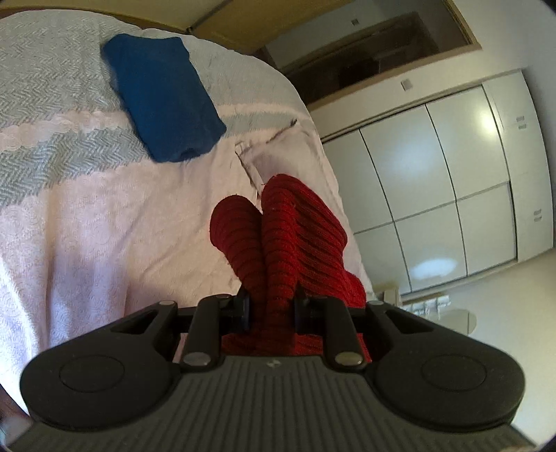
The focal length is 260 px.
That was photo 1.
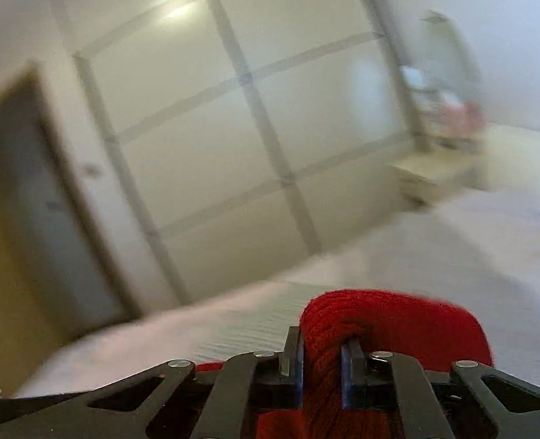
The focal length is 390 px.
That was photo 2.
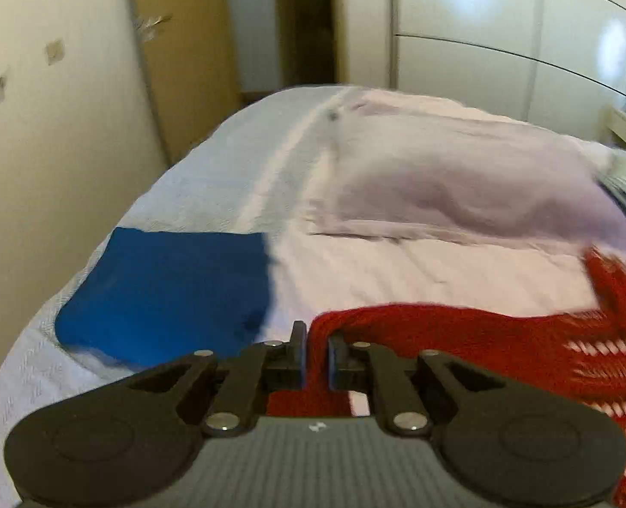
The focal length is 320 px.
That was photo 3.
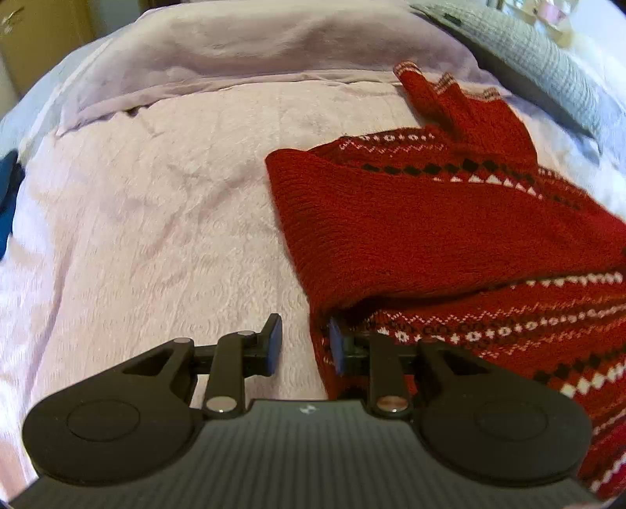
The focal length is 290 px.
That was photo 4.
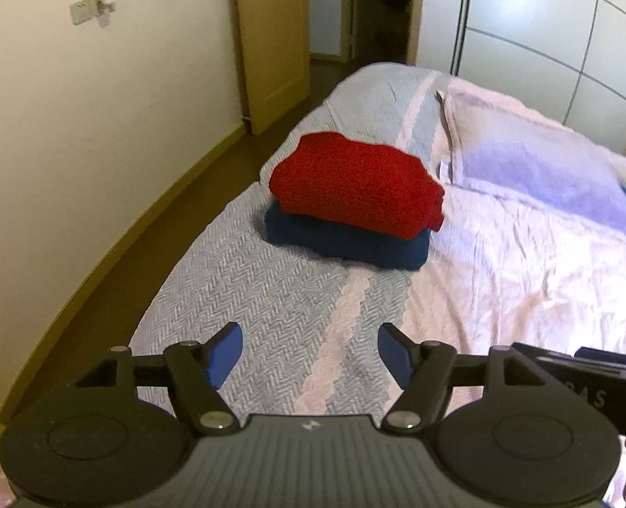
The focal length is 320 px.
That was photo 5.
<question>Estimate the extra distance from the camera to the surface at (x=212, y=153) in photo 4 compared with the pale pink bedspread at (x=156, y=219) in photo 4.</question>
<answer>About 4.2 cm.</answer>
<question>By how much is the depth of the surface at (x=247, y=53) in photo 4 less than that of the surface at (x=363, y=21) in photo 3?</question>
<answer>112.0 cm.</answer>
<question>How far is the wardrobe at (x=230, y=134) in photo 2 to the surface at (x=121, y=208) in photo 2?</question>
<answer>About 76.4 cm.</answer>
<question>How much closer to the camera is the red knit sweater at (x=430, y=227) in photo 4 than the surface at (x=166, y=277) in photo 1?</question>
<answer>16.9 cm.</answer>
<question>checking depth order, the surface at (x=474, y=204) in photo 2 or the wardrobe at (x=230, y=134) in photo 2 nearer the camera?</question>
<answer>The surface at (x=474, y=204) in photo 2.</answer>
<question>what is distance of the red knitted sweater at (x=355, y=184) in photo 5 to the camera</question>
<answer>About 49.4 cm.</answer>
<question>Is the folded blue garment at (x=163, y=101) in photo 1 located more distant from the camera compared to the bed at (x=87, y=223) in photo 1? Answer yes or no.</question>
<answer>Yes.</answer>
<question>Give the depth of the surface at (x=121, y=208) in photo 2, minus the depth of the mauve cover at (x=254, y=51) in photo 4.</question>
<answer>183.3 cm.</answer>
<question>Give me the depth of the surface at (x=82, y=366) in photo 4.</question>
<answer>About 14.4 cm.</answer>
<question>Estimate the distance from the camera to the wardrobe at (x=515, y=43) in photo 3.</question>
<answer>About 125.8 cm.</answer>
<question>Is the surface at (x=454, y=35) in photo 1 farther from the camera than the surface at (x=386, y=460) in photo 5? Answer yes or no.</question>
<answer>Yes.</answer>
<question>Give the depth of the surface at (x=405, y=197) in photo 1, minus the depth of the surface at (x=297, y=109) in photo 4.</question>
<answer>173.7 cm.</answer>
